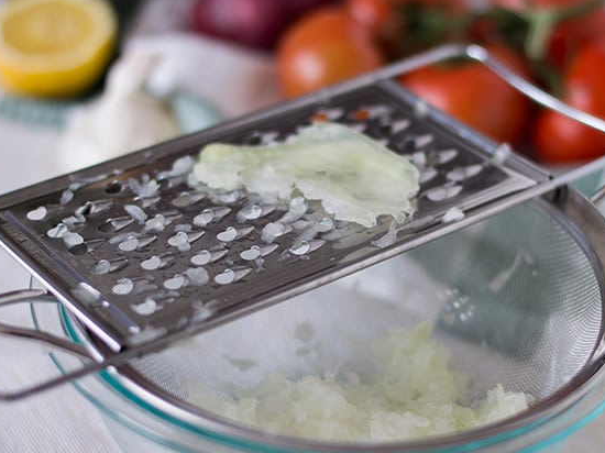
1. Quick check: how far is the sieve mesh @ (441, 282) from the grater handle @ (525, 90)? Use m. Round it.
~0.07 meters
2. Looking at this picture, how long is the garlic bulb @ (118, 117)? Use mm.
~59 millimeters
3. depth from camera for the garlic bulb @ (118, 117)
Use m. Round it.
~0.63 meters
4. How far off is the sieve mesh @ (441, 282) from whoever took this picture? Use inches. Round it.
~20 inches
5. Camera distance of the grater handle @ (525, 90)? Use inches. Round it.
~20 inches
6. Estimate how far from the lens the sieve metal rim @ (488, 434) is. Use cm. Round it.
~40 centimeters
